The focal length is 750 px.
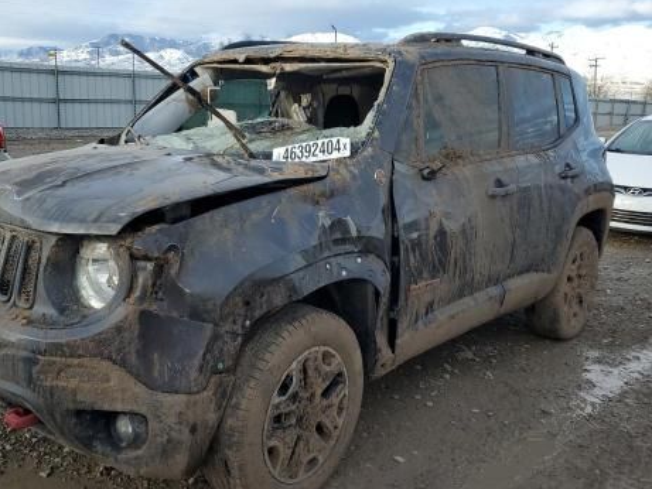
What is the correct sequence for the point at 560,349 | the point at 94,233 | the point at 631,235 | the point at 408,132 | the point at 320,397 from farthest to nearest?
the point at 631,235 > the point at 560,349 > the point at 408,132 > the point at 320,397 > the point at 94,233

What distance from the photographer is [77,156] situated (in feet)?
11.2

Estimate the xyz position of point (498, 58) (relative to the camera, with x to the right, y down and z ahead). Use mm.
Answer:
(990, -1069, 4381)

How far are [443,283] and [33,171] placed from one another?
1.96 m

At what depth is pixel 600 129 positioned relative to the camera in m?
39.0

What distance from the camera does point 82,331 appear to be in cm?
243

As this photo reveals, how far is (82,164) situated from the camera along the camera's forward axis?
3.12 meters

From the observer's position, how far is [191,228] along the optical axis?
2564mm

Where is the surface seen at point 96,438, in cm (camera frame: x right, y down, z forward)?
(-79, 67, 255)

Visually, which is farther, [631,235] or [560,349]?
[631,235]

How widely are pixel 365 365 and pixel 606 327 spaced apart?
308 cm

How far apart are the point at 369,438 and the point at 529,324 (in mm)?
2023

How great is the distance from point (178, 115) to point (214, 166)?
1.26 m

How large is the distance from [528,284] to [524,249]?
27 centimetres

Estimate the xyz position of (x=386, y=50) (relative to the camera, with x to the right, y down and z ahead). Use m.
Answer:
(0.30, -0.96, 3.74)

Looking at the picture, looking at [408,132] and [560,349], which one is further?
[560,349]

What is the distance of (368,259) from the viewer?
3.20m

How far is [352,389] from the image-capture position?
3197 millimetres

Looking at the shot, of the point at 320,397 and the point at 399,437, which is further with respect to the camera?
the point at 399,437

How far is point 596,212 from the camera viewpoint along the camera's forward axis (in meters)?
5.39

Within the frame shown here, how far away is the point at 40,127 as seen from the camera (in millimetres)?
24548

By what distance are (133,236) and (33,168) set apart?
34.7 inches

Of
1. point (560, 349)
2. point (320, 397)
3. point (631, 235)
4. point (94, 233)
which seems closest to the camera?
point (94, 233)
